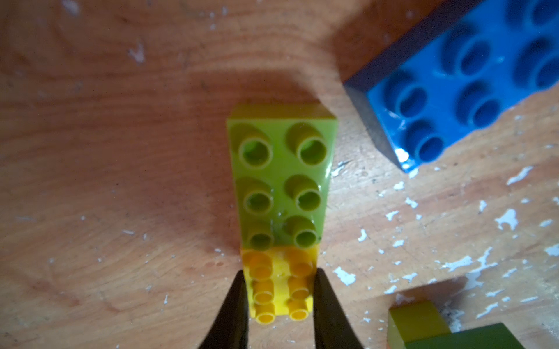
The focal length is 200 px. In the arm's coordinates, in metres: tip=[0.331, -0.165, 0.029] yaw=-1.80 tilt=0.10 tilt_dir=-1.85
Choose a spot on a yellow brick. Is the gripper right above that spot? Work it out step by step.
Yellow brick: at (280, 284)
Going straight down, the gripper lands at: (282, 280)
Error right in the image ~ -0.001 m
Error up in the image ~ 0.005 m (measured in the arm's xy plane; from this camera angle, the point appears below the landing spot)
Image right, in the arm's axes = (cos(yaw), sin(yaw)) = (cos(-1.80), sin(-1.80)) = (-0.227, -0.974)
Image up, in the arm's axes = (-sin(yaw), cos(yaw)) = (0.974, -0.227)
Move = error right * image right + error up * image up = -0.001 * (-0.227, -0.974) + 0.005 * (0.974, -0.227) = (0.005, 0.000) m
Goal = tip + move = (0.331, -0.165) + (0.005, 0.000) = (0.336, -0.165) m
Length of the move = sqrt(0.005**2 + 0.000**2) = 0.005 m
Lined up (within 0.02 m)? 0.005 < 0.02, so yes
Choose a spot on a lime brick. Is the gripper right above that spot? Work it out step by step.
Lime brick: at (281, 175)
Going straight down, the gripper lands at: (282, 280)
Error right in the image ~ 0.000 m
Error up in the image ~ 0.058 m
Image right, in the arm's axes = (cos(yaw), sin(yaw)) = (cos(-1.80), sin(-1.80)) = (-0.227, -0.974)
Image up, in the arm's axes = (-sin(yaw), cos(yaw)) = (0.974, -0.227)
Move = error right * image right + error up * image up = 0.000 * (-0.227, -0.974) + 0.058 * (0.974, -0.227) = (0.056, -0.013) m
Goal = tip + move = (0.331, -0.165) + (0.056, -0.013) = (0.387, -0.178) m
Length of the move = sqrt(0.056**2 + (-0.013)**2) = 0.057 m
Lined up (within 0.02 m)? 0.057 >= 0.02, so no
